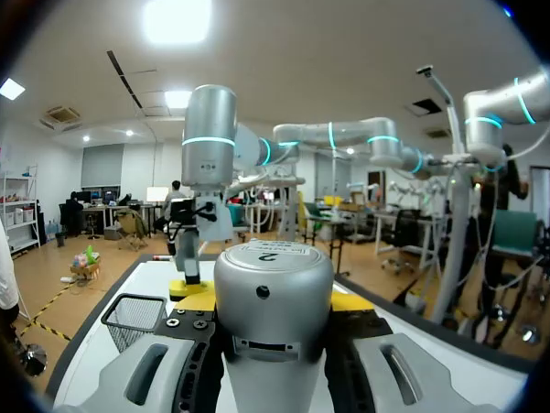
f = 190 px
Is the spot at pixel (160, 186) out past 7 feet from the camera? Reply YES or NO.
YES.
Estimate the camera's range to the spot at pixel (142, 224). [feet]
9.7 feet.
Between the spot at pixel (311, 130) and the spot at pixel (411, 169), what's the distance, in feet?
1.5 feet.
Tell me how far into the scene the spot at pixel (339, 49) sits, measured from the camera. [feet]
5.0 feet.
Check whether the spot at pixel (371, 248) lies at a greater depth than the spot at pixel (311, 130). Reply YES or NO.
YES.
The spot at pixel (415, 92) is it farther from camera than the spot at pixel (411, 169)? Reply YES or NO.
YES.
